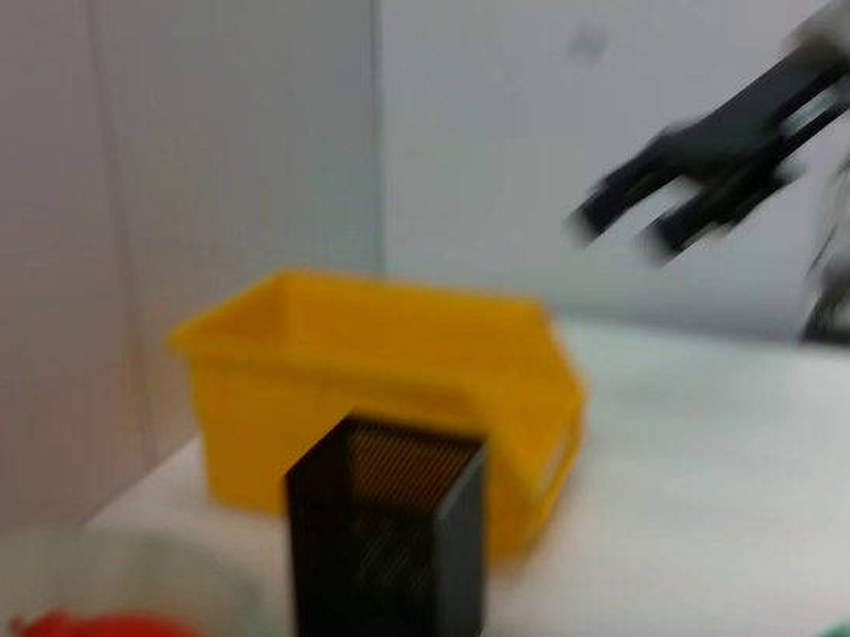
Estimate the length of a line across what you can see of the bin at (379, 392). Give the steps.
Actual span: about 24.3 cm
Edge pixels: (178, 355), (577, 450)
Span in the image = sqrt((577 - 178)^2 + (450 - 355)^2) = 410 px
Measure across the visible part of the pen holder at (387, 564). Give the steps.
Actual span: about 9.0 cm
Edge pixels: (289, 550), (483, 552)
Span in the image = sqrt((483 - 289)^2 + (552 - 550)^2) = 194 px
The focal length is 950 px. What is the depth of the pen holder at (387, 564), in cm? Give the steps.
Distance from the camera = focal length * actual span / span in the image = 950 * 9.0 / 194 = 44.1 cm
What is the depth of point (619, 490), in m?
0.59
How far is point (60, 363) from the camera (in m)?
0.53
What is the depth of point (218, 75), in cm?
64.6
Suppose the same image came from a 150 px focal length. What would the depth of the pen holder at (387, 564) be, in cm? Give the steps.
Distance from the camera = focal length * actual span / span in the image = 150 * 9.0 / 194 = 7.0 cm
